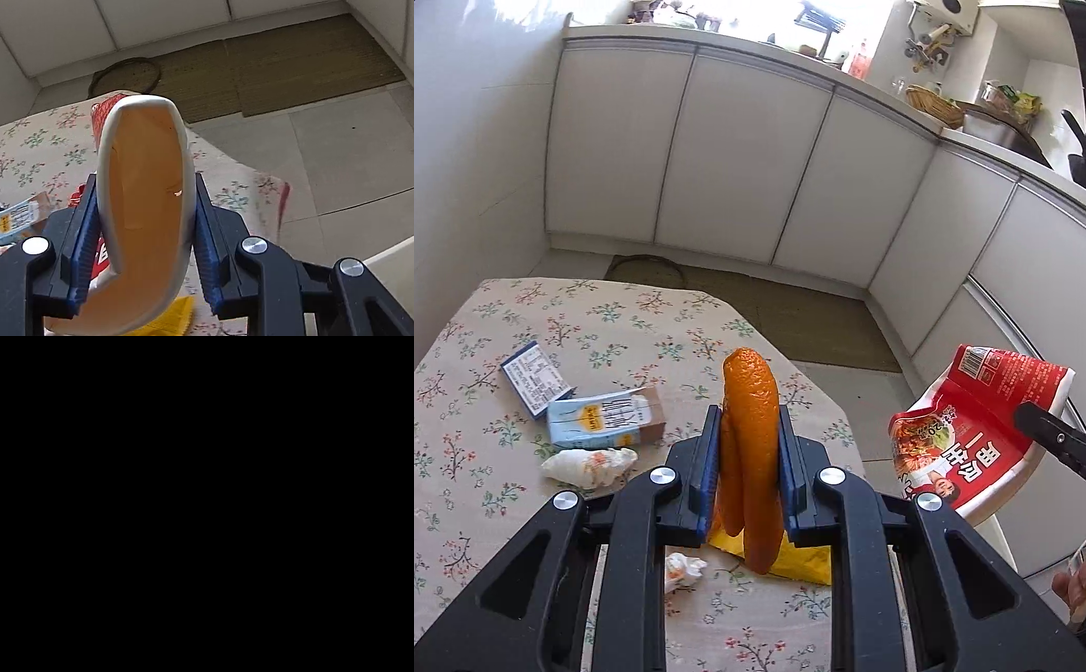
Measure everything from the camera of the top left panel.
Camera distance of the red noodle bowl at (147,221)? Roughly is fine. 10 centimeters
Tell which is farther away: the spot at (133,202) or the spot at (31,286). the spot at (133,202)
depth from camera for the spot at (83,74)
Roughly is fine. 112 centimeters
Guess how far the spot at (25,42) is from the lens. Roughly is fine. 96 centimeters
Which of the spot at (24,34) and the spot at (407,183) is at the front, depth-wise? the spot at (407,183)
If you stretched a string from the red noodle bowl at (147,221) straight to the spot at (83,74), how long would it be? Roughly is fine. 116 centimeters
What's the camera depth reading for the spot at (3,76)? Roughly is fine. 94 centimeters
